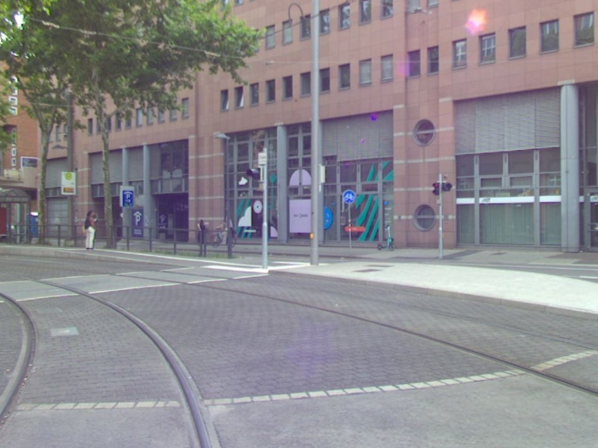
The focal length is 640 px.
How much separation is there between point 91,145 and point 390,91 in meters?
29.0

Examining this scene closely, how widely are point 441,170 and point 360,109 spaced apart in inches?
228

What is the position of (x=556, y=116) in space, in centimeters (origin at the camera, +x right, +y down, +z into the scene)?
(1075, -434, 2622)

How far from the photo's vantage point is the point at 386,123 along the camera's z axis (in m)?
32.1

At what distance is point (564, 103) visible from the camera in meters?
25.8

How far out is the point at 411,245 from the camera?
1223 inches

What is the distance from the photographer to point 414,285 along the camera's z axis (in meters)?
13.0

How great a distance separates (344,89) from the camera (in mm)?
33448

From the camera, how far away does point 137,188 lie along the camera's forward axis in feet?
156

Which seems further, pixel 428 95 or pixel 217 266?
pixel 428 95

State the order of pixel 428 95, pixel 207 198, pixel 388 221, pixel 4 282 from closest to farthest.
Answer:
pixel 4 282, pixel 428 95, pixel 388 221, pixel 207 198

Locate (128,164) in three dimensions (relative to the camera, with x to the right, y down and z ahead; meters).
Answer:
(-12.84, -4.39, 48.06)

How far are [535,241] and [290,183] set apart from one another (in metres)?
14.8

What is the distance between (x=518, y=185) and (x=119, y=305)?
2087cm

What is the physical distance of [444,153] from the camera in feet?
96.9

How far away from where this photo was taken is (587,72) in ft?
82.4

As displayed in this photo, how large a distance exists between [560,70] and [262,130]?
17.5 metres

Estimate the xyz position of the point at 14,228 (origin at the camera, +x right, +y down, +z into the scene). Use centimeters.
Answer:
(-1481, 21, 3333)

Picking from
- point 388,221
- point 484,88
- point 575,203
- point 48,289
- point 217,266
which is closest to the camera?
point 48,289

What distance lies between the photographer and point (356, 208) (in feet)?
110

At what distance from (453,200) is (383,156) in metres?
4.62

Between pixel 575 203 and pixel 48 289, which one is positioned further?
pixel 575 203

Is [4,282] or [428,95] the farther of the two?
[428,95]
